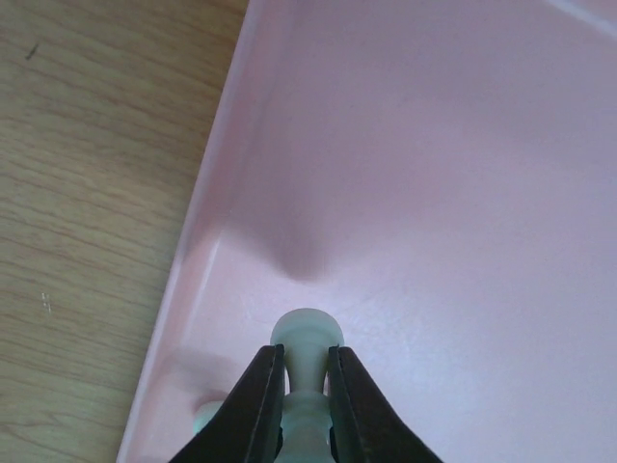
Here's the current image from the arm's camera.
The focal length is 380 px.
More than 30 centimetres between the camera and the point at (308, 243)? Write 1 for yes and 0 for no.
0
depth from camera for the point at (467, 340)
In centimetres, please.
Roughly 13.1 centimetres.
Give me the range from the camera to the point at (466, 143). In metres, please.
Looks like 0.105 metres.
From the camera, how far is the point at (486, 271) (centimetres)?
It's about 12.0 centimetres away.
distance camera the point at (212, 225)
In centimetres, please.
Roughly 11.1 centimetres from the viewpoint.
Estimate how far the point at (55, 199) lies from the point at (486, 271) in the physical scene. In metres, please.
They're about 0.134 metres apart.
